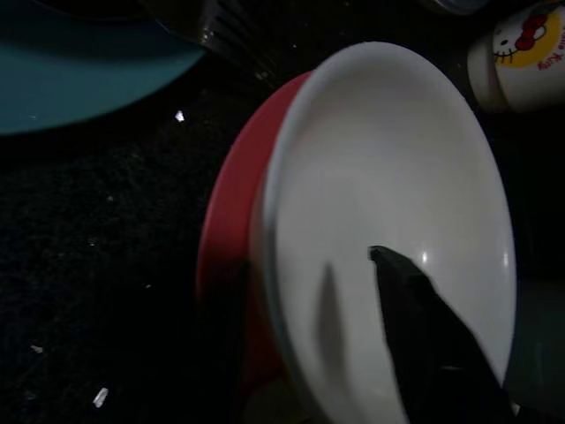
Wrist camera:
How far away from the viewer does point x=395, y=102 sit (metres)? 0.156m, roughly.
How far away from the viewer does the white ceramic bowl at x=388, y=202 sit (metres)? 0.181m, roughly.
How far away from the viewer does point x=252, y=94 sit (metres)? 0.165m, roughly.
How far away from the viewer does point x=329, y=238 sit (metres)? 0.157m, roughly.
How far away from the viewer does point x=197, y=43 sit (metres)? 0.122m, roughly.
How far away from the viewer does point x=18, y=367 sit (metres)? 0.101m, roughly.
